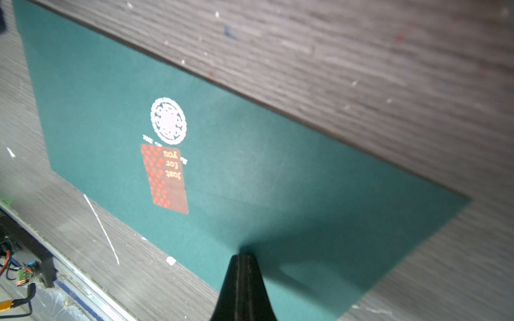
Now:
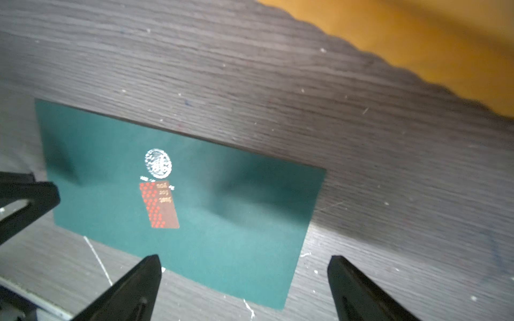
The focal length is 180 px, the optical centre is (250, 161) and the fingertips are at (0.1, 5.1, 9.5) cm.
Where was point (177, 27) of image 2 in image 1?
out of view
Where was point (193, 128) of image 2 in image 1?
[233, 81]
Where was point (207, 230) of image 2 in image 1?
[226, 228]
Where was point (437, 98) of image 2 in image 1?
out of view
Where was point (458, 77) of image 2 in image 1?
out of view
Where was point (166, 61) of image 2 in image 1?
out of view
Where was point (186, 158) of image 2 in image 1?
[210, 121]
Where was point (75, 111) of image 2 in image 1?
[60, 20]
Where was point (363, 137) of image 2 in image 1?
out of view
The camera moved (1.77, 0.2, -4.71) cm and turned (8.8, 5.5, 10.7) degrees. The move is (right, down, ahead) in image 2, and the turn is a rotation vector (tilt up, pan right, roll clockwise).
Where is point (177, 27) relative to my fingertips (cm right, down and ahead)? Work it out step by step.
Same point in image 1: out of view, so can't triangulate
Depth by eye ≈ 10.3 cm
Right of the camera ≈ -4.2 cm
Down from the camera ≈ -7.1 cm
Offset = (right, down, depth) − fingertips = (-4.2, -7.1, 10.3) − (0.1, 5.1, 9.5) = (-4.3, -12.2, 0.8) cm
Between the fingers? no
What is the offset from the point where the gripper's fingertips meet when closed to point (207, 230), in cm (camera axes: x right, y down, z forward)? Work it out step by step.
Same point in image 1: (226, 228)
Lens distortion: small
With the camera's turn undone = (226, 228) rotated by (-8.8, -5.5, -10.7) degrees = (223, 268)
Parallax in y = 268 − 230 = 38 px
Pixels from centre = 268 − 161 = 107 px
Depth = (focal length × move down − pixels from centre × move ahead) / parallax = (180 × 0.2 − 107 × (-4.71)) / 38 = (36 − (-503.97)) / 38 = 539.97 / 38 = 14.2 cm
Right of the camera ≈ -3.3 cm
Down from the camera ≈ 5.1 cm
Offset = (right, down, depth) − fingertips = (-3.3, 5.1, 14.2) − (0.1, 5.1, 9.5) = (-3.4, 0.0, 4.7) cm
Between the fingers? no
